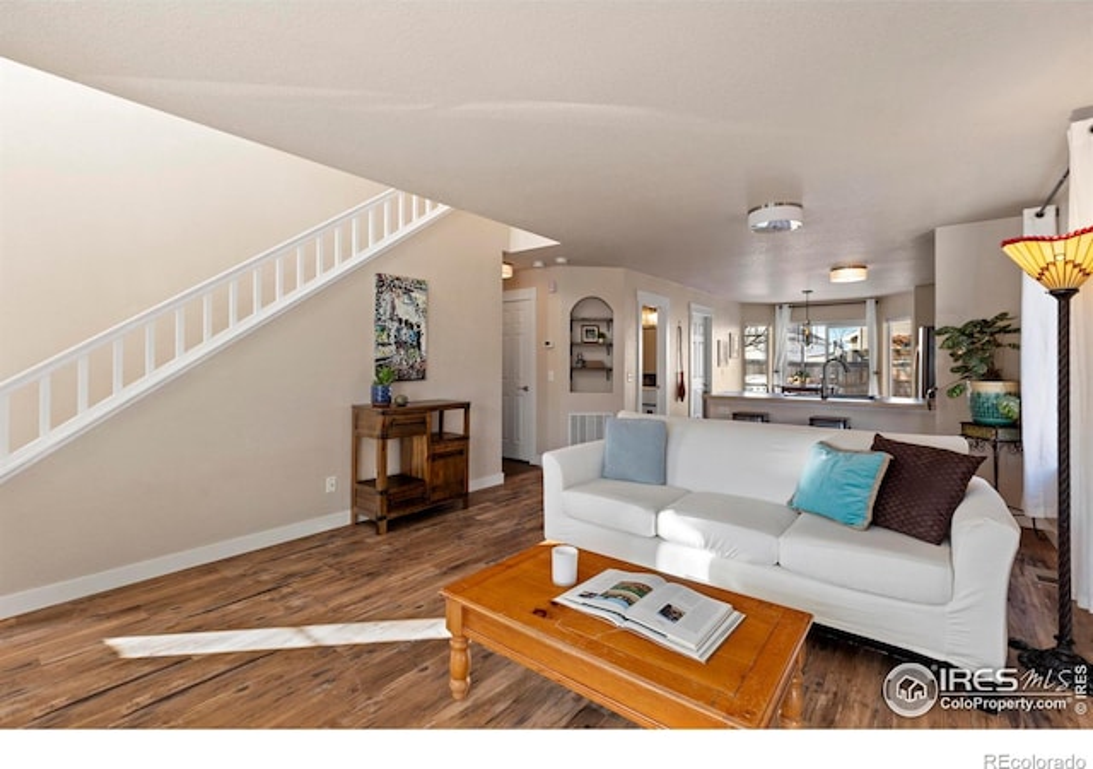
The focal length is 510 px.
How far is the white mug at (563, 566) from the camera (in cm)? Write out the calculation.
Edges: (565, 545), (564, 588)
Physical span ~ 15.6 cm
Apparent span = sqrt((565 - 564)**2 + (588 - 545)**2) = 43 px
Distance = focal length * physical span / apparent span = 510 * 15.6 / 43 = 185.0 cm
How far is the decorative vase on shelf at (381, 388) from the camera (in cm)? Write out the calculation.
Edges: (386, 365), (380, 405)
Physical span ~ 31.3 cm
Apparent span = sqrt((386 - 380)**2 + (405 - 365)**2) = 40 px
Distance = focal length * physical span / apparent span = 510 * 31.3 / 40 = 399.1 cm
